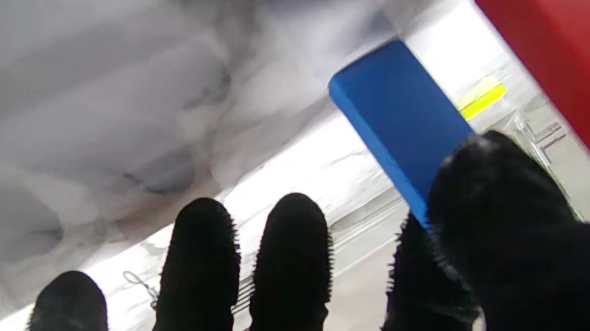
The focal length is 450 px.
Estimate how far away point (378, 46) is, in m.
0.101
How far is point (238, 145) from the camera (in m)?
0.106
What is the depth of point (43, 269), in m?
0.104
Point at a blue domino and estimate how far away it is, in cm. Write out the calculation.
Position in the image: (396, 105)
Endpoints: (374, 156), (451, 102)
Span in the image = sqrt((451 - 374)**2 + (156 - 102)**2) = 94 px
Real span ~ 2.1 cm
Distance from the camera = focal length * real span / span in the image = 450 * 2.1 / 94 = 10.1 cm
